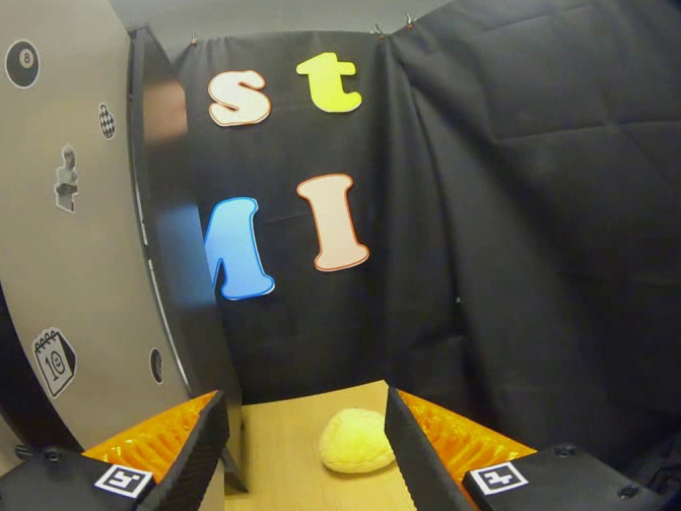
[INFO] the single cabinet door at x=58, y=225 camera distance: 6.6 cm
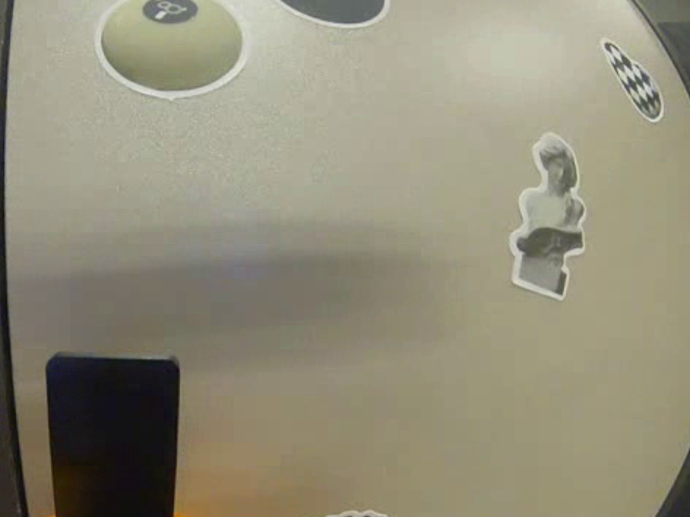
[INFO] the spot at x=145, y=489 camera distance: 8.4 cm
